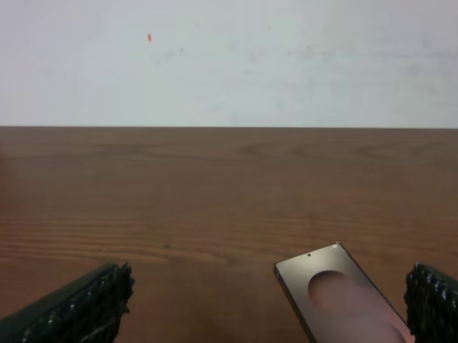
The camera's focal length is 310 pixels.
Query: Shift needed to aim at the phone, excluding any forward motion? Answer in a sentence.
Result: Move the gripper 6.5 cm right and 14.8 cm down.
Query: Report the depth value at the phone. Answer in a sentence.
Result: That's 25.7 cm.
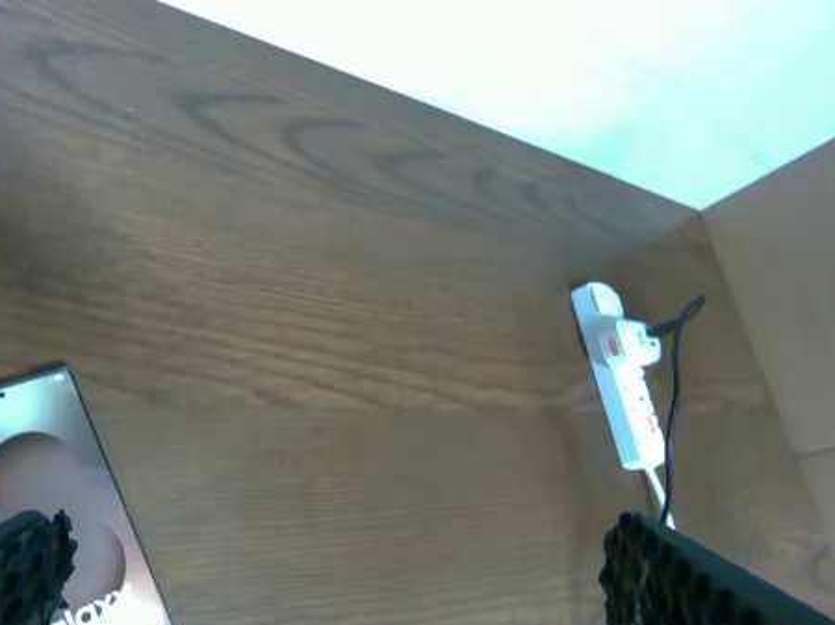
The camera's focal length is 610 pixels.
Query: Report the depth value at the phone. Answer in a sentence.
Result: That's 31.8 cm.
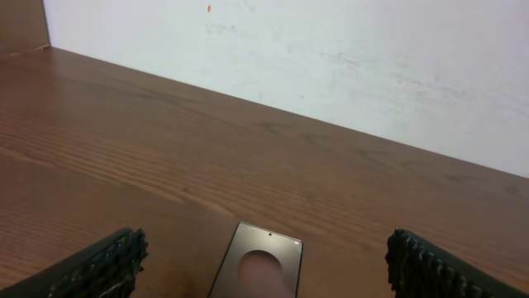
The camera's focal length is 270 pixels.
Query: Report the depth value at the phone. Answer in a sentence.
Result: That's 25.8 cm.
